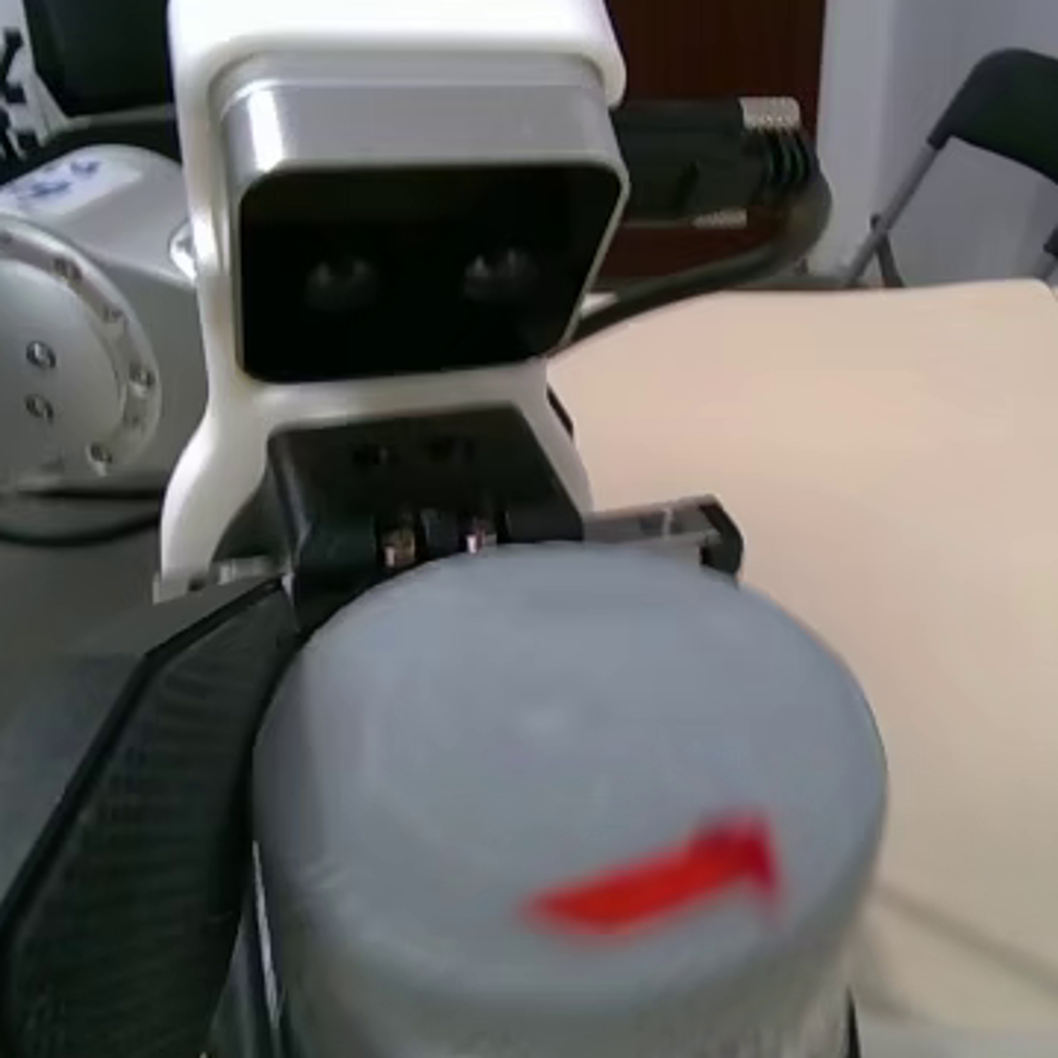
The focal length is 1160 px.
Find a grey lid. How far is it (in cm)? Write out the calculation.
Location: (574, 765)
Edge pixels: (254, 784), (882, 794)
Size in pixels = √((882 − 254)² + (794 − 784)²) = 628 px
True size ≈ 4.6 cm
Depth = focal length × true size ÷ size in pixels = 1160 × 4.6 ÷ 628 = 8.5 cm
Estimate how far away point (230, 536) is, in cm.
16.1
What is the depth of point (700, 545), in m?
0.164
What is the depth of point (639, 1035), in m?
0.070
